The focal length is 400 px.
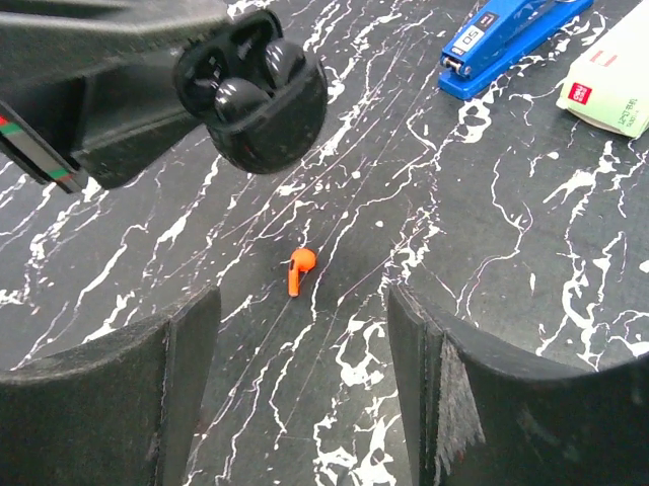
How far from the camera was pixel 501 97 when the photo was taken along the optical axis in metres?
0.303

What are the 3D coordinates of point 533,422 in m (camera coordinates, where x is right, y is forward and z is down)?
(0.029, 0.055, 0.024)

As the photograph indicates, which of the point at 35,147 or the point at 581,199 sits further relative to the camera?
the point at 581,199

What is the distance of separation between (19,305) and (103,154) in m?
0.265

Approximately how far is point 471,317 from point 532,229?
0.070 m

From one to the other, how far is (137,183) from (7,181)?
181 millimetres

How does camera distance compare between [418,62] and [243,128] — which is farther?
[418,62]

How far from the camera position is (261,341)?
10.27 inches

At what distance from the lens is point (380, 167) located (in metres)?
0.302

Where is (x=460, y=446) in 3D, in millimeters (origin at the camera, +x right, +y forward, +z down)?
(27, 77, 39)

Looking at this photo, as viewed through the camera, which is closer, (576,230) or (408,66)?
(576,230)

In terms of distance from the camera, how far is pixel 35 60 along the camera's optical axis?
0.401 ft

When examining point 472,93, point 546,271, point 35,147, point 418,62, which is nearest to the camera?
point 35,147

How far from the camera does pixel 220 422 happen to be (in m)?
0.243

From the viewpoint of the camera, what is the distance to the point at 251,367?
0.834ft

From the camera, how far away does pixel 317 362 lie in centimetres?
24.4

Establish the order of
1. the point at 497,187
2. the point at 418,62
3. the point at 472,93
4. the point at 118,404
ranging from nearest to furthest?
the point at 118,404 < the point at 497,187 < the point at 472,93 < the point at 418,62

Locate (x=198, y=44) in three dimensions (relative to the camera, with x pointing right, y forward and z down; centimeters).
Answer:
(-4.1, 12.9, -6.6)

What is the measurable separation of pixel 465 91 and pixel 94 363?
1.021ft

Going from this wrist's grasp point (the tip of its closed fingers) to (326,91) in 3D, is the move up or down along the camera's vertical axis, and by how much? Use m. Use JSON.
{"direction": "up", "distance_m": 0.073}

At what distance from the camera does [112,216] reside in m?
0.357

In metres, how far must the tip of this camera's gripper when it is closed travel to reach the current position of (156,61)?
0.115

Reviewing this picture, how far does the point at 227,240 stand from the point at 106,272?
0.109 metres

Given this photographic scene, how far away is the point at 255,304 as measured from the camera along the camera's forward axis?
0.275m

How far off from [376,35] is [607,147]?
226 millimetres

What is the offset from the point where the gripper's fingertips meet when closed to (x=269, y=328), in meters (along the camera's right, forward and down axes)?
(-0.029, 0.114, 0.037)

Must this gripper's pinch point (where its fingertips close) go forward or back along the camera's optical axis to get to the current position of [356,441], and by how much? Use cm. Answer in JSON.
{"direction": "forward", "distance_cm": 6.8}
